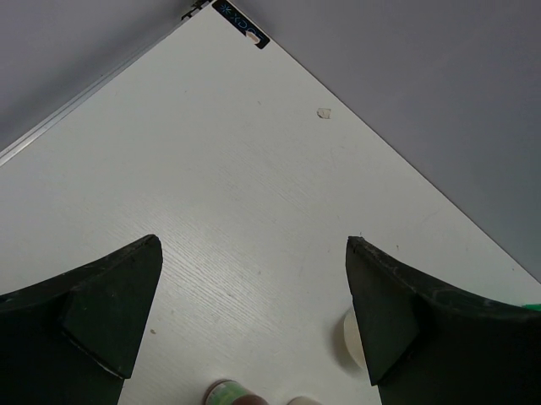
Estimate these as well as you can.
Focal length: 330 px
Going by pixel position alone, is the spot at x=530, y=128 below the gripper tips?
no
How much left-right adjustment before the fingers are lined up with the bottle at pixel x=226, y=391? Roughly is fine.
left 4 centimeters
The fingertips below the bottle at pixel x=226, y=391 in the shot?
no
